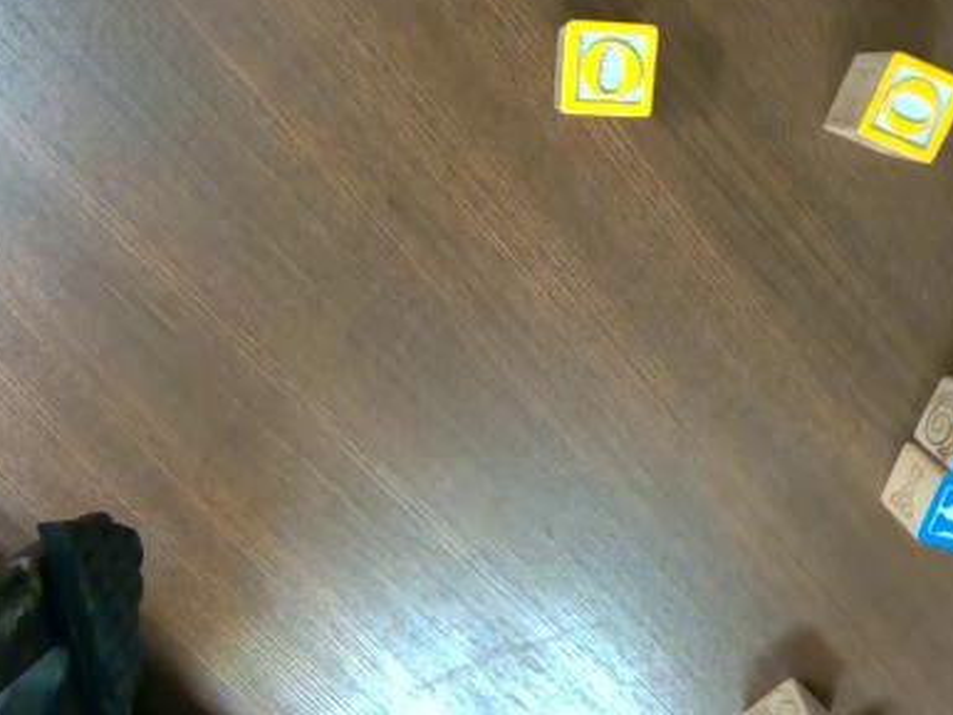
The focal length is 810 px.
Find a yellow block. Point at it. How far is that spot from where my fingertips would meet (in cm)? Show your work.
Where the fingertips would meet: at (527, 558), depth ~ 9.5 cm
Yellow block: at (610, 50), depth ~ 26.6 cm
Forward = object depth - fingertip depth = 26.6 - 9.5 = 17.1 cm
Right of the fingertips ~ 2.6 cm
Down from the fingertips ~ -10.8 cm
Straight-line distance = sqrt(forward**2 + right**2 + down**2) = sqrt(17.1**2 + 2.6**2 + (-10.8)**2) = 20.4 cm
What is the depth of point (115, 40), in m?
0.285
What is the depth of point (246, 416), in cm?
32.0
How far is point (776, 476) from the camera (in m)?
0.339
